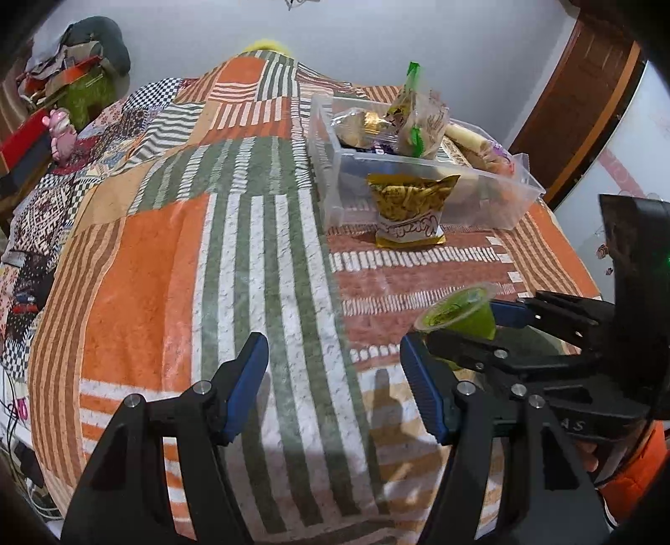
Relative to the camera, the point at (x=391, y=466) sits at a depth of 11.7 centimetres.
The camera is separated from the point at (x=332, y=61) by 117.7 centimetres.
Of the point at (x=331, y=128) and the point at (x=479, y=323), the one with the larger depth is the point at (x=331, y=128).
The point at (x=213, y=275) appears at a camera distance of 18.7 centimetres.
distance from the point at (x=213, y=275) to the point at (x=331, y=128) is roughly 14.9 centimetres
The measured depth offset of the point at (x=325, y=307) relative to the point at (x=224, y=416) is 11.0 centimetres.
